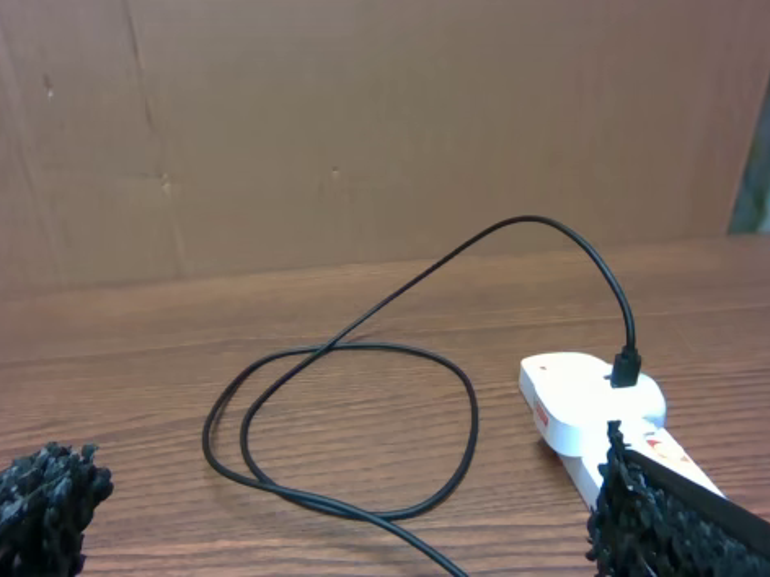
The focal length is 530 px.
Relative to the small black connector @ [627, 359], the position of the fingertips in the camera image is lower.
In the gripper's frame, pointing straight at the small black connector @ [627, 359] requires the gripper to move down.
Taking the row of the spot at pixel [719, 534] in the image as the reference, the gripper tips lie above it.
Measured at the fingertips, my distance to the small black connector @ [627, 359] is 25.9 cm.
